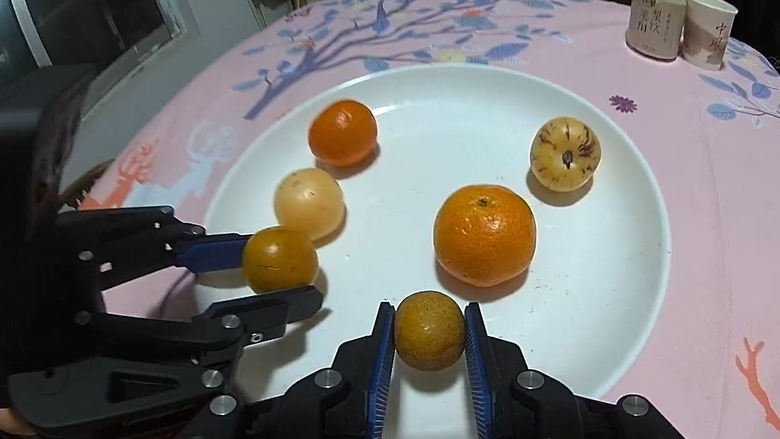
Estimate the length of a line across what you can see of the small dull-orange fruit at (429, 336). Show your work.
Physical span ≈ 2.8 cm
Opposite edges: (429, 291), (429, 371)
Span in pixels = 371 - 291 = 80 px
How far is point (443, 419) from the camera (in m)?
0.124
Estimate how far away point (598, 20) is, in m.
0.365
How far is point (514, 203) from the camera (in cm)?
14.7
